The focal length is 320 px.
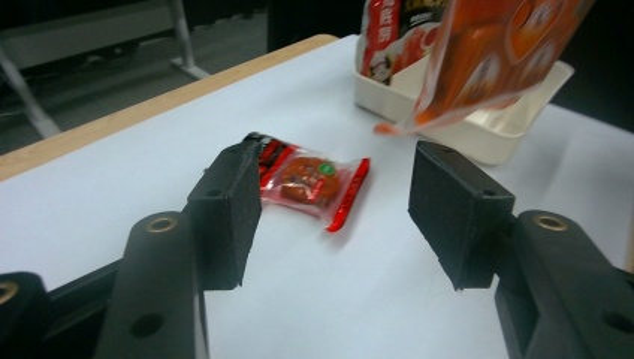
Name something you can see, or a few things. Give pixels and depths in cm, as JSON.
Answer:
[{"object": "red packet", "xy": [310, 180], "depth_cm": 31.9}]

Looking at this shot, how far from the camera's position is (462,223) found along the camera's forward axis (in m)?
0.081

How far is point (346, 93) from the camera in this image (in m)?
0.491

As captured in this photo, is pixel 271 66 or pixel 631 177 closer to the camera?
pixel 631 177

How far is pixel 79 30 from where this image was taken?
1.387 m

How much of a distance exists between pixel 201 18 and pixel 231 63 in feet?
1.875

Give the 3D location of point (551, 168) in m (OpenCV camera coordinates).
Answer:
(0.290, -0.013, 0.395)

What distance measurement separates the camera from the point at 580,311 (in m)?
0.049

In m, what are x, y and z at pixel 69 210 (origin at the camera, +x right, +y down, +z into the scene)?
(-0.231, 0.029, 0.301)

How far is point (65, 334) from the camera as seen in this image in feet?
0.197

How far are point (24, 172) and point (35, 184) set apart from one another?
27mm

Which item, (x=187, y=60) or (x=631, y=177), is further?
(x=187, y=60)

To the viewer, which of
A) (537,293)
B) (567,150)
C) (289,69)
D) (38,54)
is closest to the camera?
(537,293)

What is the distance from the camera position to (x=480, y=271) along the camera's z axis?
0.267 ft

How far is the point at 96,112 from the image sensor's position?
1.502 meters

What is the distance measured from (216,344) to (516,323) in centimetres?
21.1

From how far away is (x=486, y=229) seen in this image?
0.077 m

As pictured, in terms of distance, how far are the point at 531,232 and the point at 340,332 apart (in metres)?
0.200
